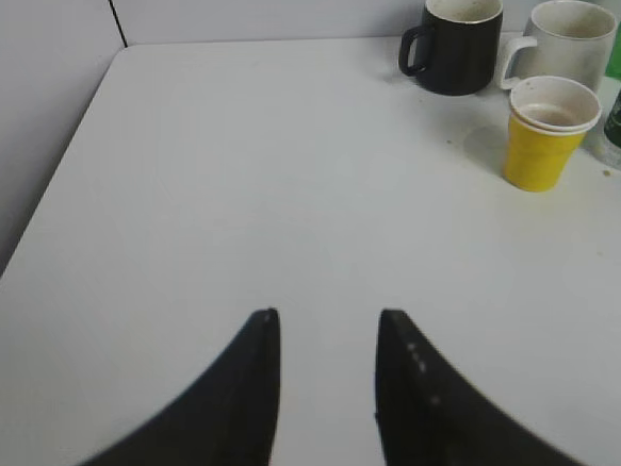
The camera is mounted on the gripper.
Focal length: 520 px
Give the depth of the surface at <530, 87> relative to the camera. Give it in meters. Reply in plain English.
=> The z-distance from the camera to the surface at <530, 87> is 0.457 m.
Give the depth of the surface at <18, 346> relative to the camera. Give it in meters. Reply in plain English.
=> The z-distance from the camera to the surface at <18, 346> is 0.399 m.
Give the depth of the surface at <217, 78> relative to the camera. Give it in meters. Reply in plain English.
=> The z-distance from the camera to the surface at <217, 78> is 0.622 m.
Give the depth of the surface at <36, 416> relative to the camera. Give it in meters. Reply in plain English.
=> The z-distance from the camera to the surface at <36, 416> is 0.365 m.
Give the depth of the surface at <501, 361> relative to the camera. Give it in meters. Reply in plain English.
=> The z-distance from the camera to the surface at <501, 361> is 0.375 m.
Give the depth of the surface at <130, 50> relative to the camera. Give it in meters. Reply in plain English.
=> The z-distance from the camera to the surface at <130, 50> is 0.669 m.
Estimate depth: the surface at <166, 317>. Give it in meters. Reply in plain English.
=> The surface at <166, 317> is at a depth of 0.409 m.
